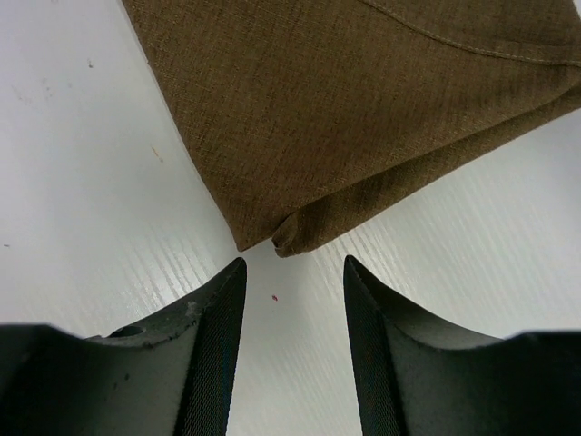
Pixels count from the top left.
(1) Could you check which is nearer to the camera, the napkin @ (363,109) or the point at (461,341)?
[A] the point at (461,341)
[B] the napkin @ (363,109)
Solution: [A] the point at (461,341)
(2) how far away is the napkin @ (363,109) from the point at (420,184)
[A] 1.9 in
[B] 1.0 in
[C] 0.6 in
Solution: [A] 1.9 in
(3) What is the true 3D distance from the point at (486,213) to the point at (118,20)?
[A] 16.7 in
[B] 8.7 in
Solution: [B] 8.7 in
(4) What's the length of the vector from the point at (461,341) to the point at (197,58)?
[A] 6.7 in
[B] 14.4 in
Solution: [A] 6.7 in
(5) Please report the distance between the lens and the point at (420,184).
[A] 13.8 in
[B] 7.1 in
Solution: [B] 7.1 in
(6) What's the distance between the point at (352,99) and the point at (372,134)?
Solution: 0.9 in
